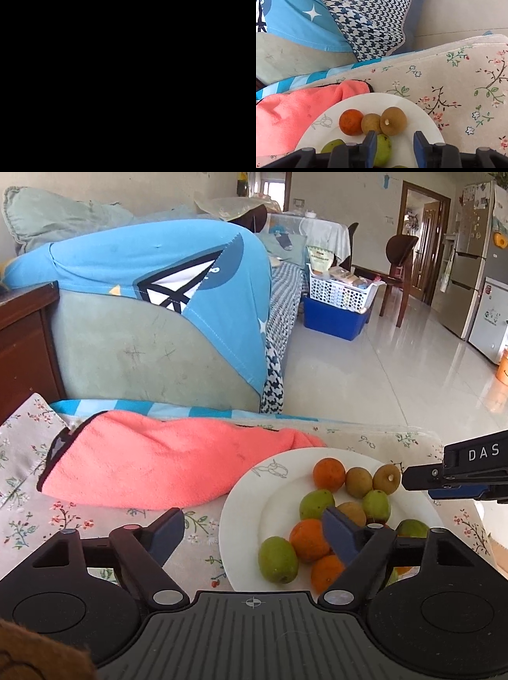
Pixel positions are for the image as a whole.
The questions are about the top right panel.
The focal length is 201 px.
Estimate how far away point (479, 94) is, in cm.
21.7
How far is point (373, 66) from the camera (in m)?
0.322
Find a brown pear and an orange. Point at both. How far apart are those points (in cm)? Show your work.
Brown pear: at (393, 121), depth ≈ 20.6 cm
Orange: at (351, 122), depth ≈ 23.0 cm
Difference across the image ≈ 4.9 cm
Depth difference = 23.0 - 20.6 = 2.4 cm
Distance = √(difference across the image² + depth difference²) = √(4.9² + 2.4²) = 5.5 cm
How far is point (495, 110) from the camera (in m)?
0.197
